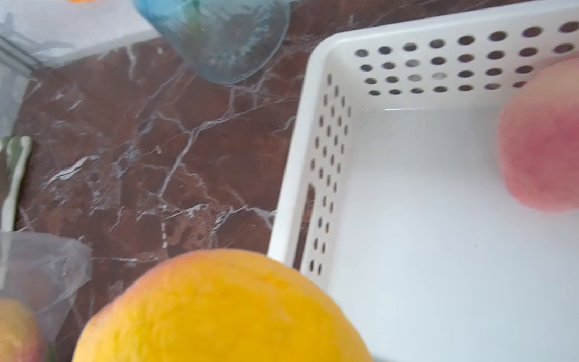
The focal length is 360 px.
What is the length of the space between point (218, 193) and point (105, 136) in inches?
8.70

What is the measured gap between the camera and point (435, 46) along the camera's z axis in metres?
0.246

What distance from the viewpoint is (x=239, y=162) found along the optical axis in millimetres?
358

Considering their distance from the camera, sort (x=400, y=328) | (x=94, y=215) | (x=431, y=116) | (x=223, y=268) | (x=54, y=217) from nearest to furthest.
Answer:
(x=223, y=268) < (x=400, y=328) < (x=431, y=116) < (x=94, y=215) < (x=54, y=217)

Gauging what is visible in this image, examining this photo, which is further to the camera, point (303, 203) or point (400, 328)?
point (400, 328)

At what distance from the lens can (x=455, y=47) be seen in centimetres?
24.3

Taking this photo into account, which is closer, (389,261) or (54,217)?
(389,261)

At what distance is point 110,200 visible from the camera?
1.370ft

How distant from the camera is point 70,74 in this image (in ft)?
1.806

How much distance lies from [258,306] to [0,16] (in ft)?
2.353

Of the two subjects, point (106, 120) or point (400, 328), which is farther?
point (106, 120)

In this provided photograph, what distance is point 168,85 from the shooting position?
439 millimetres

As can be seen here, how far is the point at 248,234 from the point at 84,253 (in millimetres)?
228

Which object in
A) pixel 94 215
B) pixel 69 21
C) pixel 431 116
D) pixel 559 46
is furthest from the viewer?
pixel 69 21

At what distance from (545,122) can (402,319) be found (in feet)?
0.448

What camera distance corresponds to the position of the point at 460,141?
28.4cm

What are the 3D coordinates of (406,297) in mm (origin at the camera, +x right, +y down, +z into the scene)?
(78, 76, 264)

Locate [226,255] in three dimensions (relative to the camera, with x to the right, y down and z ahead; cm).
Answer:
(-1.5, 1.6, 7.9)

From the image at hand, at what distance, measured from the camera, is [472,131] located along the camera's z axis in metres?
0.283

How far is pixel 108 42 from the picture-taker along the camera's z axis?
52.8 centimetres

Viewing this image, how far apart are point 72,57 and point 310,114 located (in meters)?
0.526

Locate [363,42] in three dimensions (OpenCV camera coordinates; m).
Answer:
(0.045, -0.084, 0.253)

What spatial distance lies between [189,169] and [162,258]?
95 mm
